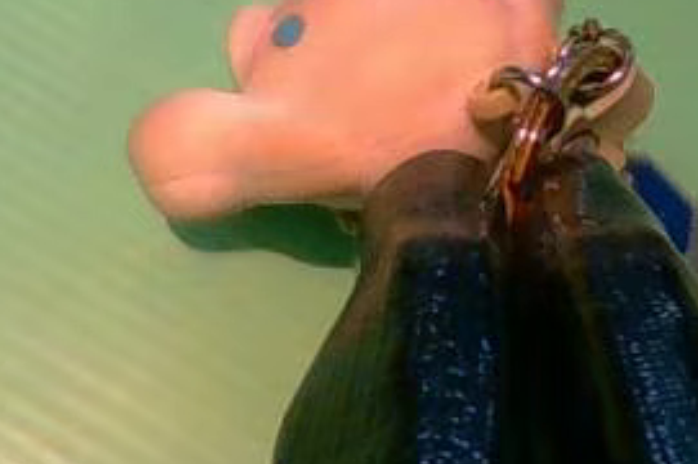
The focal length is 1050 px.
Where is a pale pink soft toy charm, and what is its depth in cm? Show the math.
Location: (356, 70)
Opposite edges: (132, 161), (559, 8)
Apparent span = sqrt((559 - 132)^2 + (161 - 8)^2) = 454 px
Actual span ≈ 5.2 cm
Depth = focal length * actual span / apparent span = 1050 * 5.2 / 454 = 12.0 cm
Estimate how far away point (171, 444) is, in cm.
10.5
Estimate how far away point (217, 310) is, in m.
0.112
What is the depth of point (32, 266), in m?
0.111
